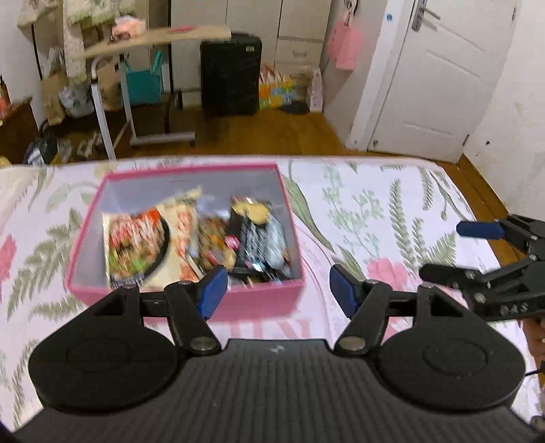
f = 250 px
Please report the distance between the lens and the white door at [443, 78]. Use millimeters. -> 1096 millimeters
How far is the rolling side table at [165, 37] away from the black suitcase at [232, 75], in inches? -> 28 inches
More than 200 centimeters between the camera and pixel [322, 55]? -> no
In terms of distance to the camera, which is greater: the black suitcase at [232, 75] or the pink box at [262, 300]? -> the black suitcase
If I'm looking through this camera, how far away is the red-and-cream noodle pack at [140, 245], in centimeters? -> 29 centimeters
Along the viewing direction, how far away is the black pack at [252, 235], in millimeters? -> 330 millimeters
